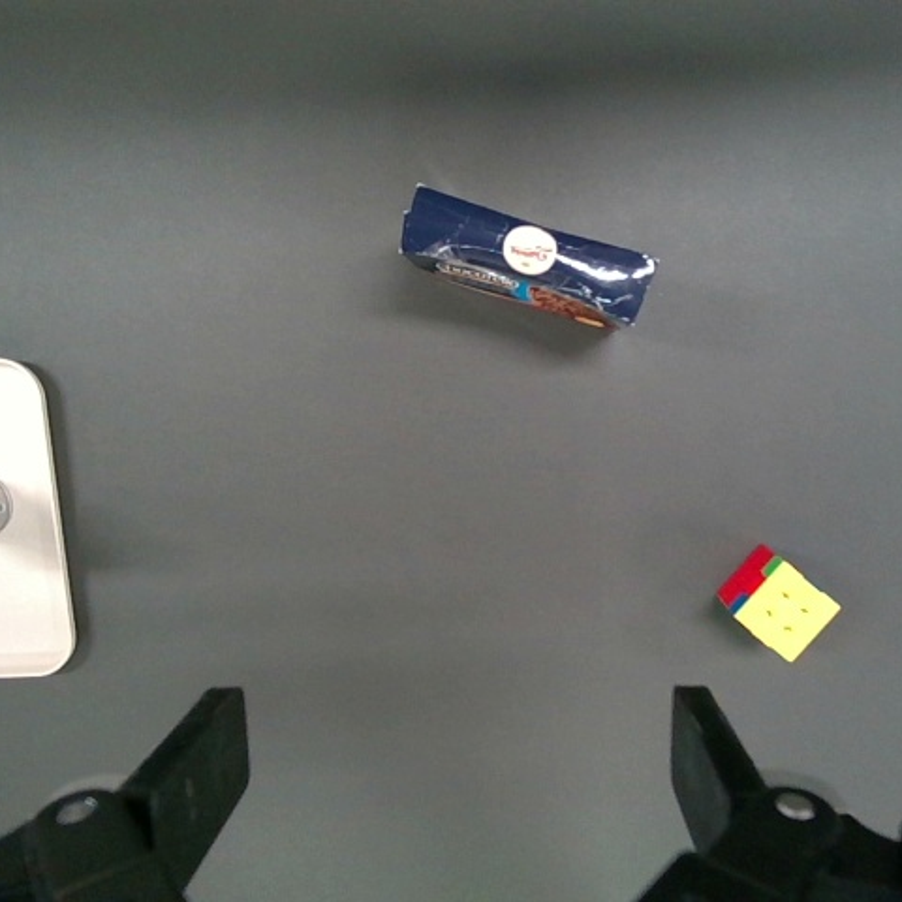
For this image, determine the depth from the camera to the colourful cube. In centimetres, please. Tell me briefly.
Maybe 53.0 cm.
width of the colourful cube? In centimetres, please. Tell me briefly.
Looks like 7.2 cm.
